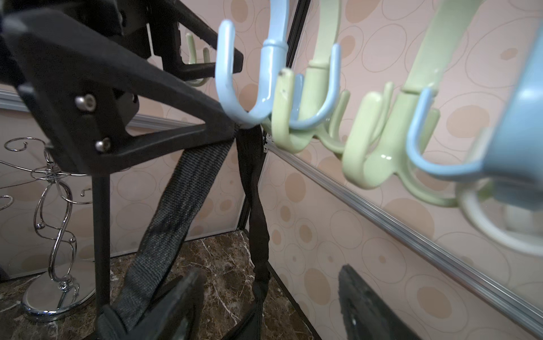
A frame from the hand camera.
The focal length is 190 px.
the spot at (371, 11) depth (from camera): 19.7 inches
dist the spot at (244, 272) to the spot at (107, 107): 28.8 inches
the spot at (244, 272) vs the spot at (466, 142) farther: the spot at (244, 272)
